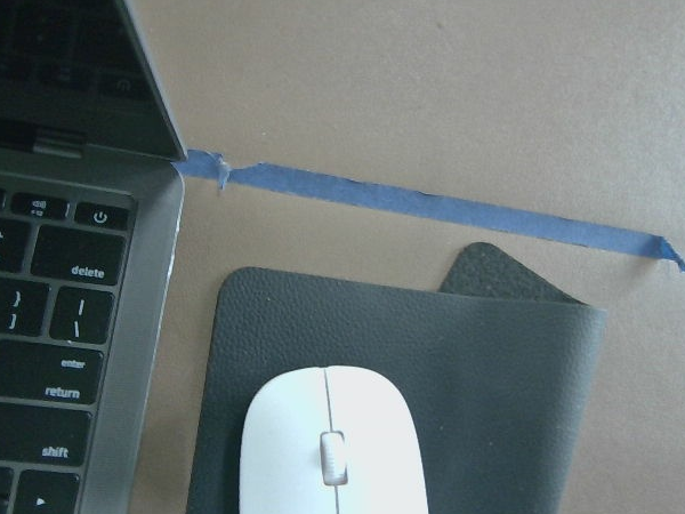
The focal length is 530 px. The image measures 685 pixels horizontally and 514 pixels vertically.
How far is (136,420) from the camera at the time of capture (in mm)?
166

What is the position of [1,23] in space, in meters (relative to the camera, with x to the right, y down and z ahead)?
(-0.061, -0.042, 0.095)

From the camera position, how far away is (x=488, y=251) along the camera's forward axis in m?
0.205

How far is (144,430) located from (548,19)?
22.7cm

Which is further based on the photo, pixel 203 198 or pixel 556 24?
pixel 556 24

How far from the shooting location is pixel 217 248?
0.187 m

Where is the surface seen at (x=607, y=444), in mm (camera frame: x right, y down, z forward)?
(103, 73, 205)

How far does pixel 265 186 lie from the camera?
19.4 cm

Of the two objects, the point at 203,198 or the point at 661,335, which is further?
the point at 661,335

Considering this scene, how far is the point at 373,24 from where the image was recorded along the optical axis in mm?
212

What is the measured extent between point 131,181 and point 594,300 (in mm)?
179

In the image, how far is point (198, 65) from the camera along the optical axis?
19.6cm

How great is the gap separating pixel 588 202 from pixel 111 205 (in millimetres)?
182

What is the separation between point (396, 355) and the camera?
19.1 cm

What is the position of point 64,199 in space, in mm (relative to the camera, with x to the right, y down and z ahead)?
(-90, -19, 170)

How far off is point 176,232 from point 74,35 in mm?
86

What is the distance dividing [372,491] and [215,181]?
0.379 ft

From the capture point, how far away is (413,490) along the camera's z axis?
150 mm

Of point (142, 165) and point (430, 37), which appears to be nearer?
point (142, 165)

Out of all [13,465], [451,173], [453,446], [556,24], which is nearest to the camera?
[13,465]

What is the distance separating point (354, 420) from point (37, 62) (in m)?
0.121

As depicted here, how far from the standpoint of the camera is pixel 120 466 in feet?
0.534

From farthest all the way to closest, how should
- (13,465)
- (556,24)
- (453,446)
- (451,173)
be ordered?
(556,24)
(451,173)
(453,446)
(13,465)
